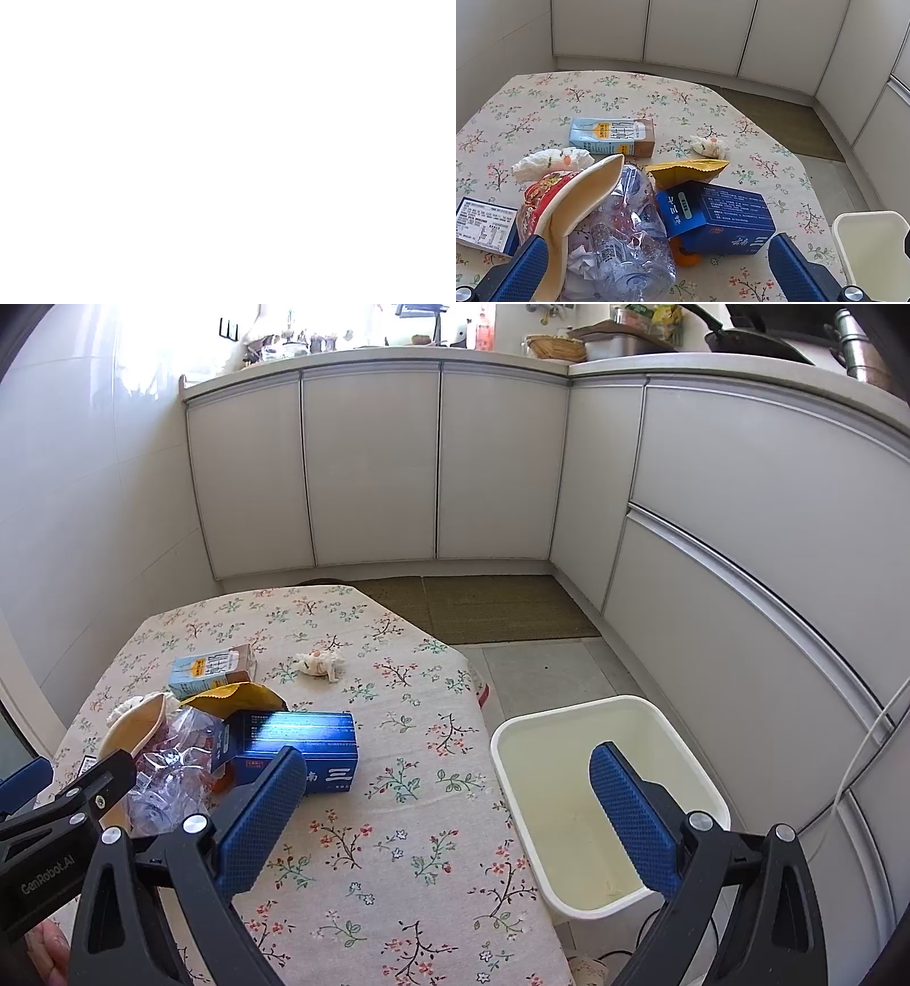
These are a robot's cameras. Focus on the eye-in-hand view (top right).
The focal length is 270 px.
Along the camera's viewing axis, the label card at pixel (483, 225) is 0.254 m out.
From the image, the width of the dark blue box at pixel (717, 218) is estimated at 0.073 m.
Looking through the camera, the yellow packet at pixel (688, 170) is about 0.243 m away.
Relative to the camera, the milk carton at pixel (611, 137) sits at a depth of 0.372 m.
